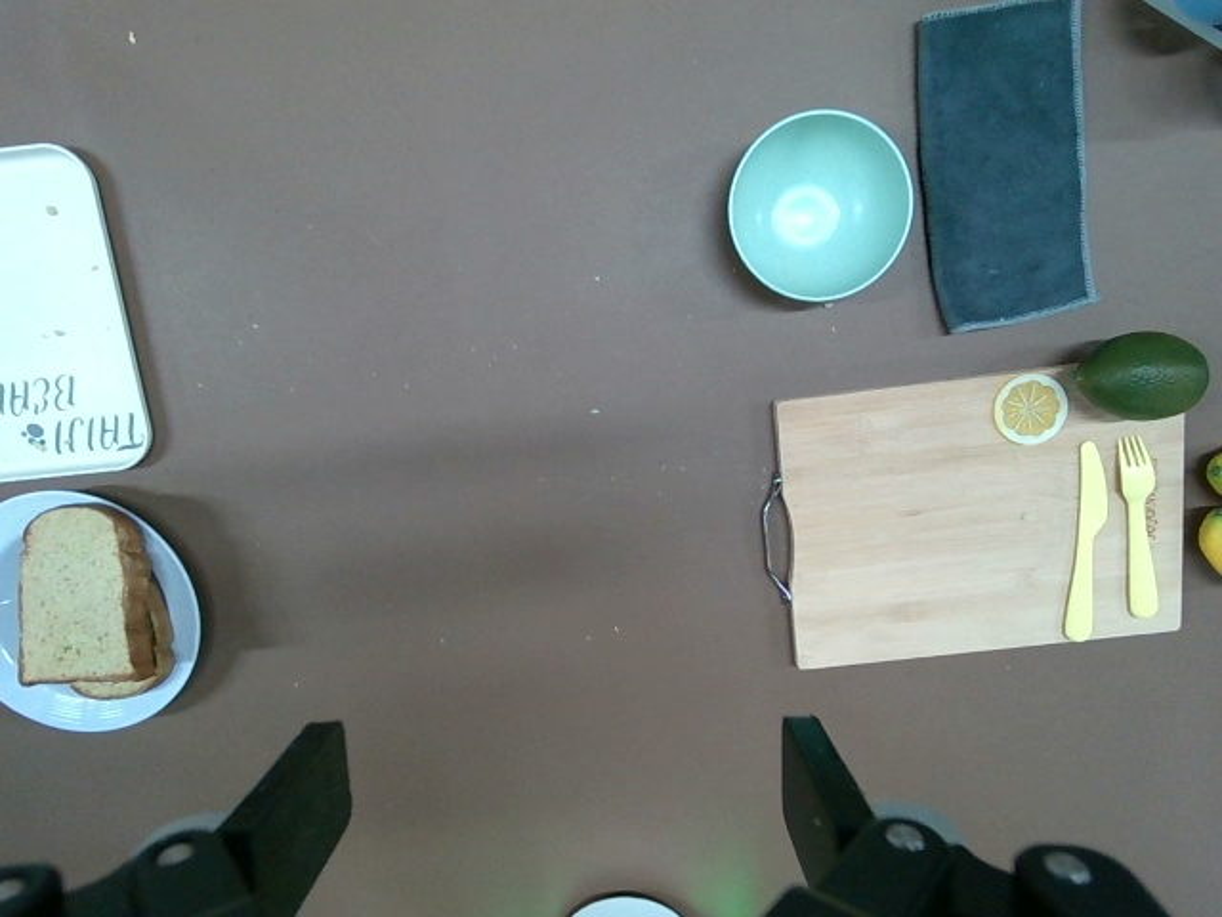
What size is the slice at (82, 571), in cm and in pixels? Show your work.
True size ≈ 13.6 cm
Edge pixels: (79, 507), (88, 679)
Apparent size = √((88 - 79)² + (679 - 507)²) = 172 px
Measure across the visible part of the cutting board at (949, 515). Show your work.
True size ≈ 32.6 cm
Edge pixels: (792, 532), (1183, 492)
Apparent size = √((1183 - 792)² + (532 - 492)²) = 393 px
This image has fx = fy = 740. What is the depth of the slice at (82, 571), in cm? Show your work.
Depth = focal length × true size / apparent size = 740 × 13.6 / 172 = 58.5 cm
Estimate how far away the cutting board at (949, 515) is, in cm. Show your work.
Depth = focal length × true size / apparent size = 740 × 32.6 / 393 = 61.4 cm
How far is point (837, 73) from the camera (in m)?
0.56
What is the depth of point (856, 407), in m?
0.60
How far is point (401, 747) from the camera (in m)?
0.68
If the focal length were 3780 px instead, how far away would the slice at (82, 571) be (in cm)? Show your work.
Depth = focal length × true size / apparent size = 3780 × 13.6 / 172 = 298.9 cm
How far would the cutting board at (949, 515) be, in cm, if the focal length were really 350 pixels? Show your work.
Depth = focal length × true size / apparent size = 350 × 32.6 / 393 = 29.0 cm
